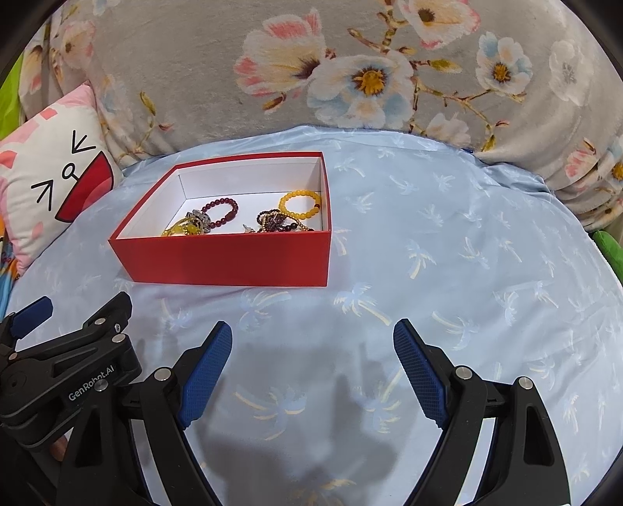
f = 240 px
From the viewpoint of this photo, the blue sheet located at 467,253 is 10.2 in away.
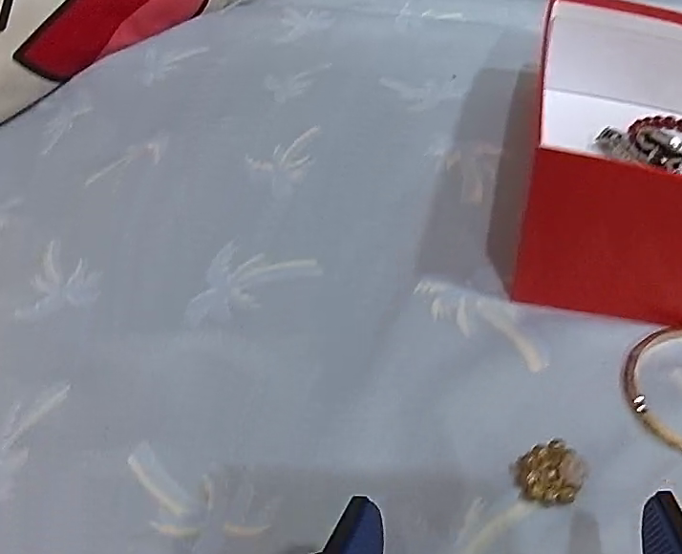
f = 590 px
From the viewpoint of this photo, the small gold brooch located at 548,472 is 5.9 in away.
